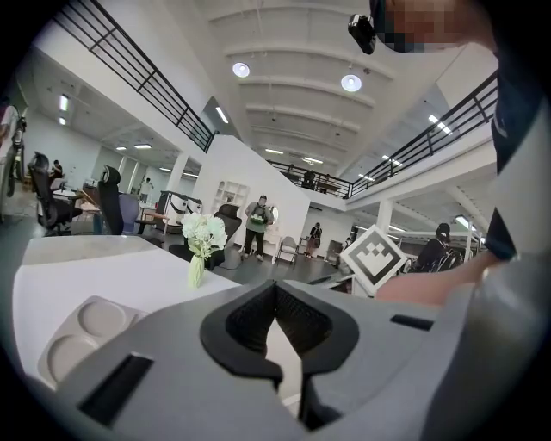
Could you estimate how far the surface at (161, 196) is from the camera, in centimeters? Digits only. 269.0
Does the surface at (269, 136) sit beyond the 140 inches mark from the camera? Yes
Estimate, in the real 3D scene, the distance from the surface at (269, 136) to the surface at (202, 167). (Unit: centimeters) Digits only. 458.5
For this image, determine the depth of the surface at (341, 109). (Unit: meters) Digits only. 3.995
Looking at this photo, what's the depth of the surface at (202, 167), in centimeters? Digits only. 395.0
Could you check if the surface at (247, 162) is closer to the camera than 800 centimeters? Yes
